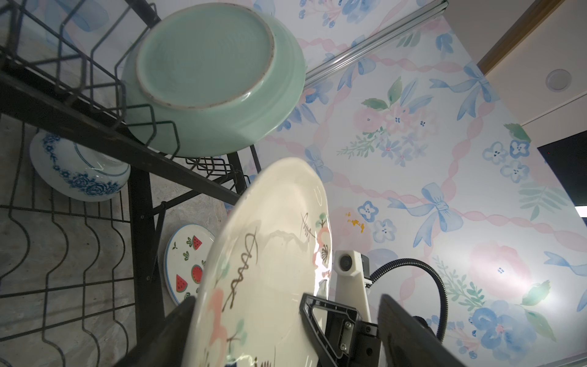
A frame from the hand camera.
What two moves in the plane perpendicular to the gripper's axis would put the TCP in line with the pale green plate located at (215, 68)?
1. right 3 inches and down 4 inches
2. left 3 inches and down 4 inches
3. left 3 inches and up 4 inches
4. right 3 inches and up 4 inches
3. left 3 inches and up 4 inches
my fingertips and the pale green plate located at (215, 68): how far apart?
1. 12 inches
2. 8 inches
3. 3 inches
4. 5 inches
2. 8 inches
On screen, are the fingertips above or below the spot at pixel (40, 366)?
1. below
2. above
2. above
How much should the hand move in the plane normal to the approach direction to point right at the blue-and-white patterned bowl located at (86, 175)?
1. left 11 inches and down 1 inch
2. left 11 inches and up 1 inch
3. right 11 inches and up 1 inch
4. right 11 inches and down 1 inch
1. left 11 inches and down 1 inch
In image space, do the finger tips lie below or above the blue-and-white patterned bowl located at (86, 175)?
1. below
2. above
1. below
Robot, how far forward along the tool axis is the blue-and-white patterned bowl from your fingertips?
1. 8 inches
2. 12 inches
1. 8 inches
